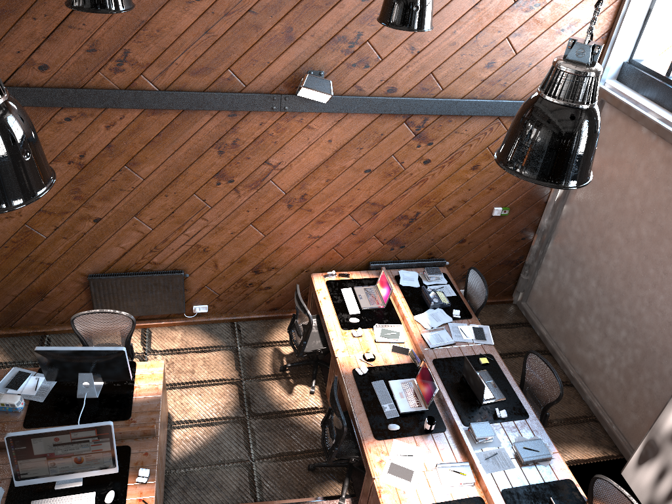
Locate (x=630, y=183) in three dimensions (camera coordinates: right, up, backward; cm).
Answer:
(303, 70, -598)

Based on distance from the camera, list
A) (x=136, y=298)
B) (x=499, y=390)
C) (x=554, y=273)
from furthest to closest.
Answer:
(x=554, y=273), (x=136, y=298), (x=499, y=390)

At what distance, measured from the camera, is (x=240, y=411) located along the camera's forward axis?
6.08m

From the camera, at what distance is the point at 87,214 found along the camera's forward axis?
5.94 meters

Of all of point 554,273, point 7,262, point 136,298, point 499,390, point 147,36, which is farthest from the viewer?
point 554,273

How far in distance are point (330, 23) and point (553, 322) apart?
4.56m

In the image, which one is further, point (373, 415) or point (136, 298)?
point (136, 298)

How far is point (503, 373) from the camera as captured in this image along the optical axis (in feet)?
19.4

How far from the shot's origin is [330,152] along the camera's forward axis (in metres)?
6.14

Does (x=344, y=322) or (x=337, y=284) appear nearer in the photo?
(x=344, y=322)

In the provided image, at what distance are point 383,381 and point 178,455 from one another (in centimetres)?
209

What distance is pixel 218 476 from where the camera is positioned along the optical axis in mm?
5439

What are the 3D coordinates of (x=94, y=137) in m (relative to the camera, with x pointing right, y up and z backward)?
(-2.28, 1.08, -5.49)

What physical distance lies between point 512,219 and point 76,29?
521 centimetres

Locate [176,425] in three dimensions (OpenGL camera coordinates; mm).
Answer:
(-1606, -1745, -5850)

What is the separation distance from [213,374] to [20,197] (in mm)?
4686

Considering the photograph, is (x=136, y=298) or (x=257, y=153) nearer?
(x=257, y=153)

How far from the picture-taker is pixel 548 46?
599 cm

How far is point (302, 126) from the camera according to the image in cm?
590

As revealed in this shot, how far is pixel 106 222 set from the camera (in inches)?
238

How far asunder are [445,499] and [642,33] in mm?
5049

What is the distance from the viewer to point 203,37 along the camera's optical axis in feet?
17.0

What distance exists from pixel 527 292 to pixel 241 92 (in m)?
4.65
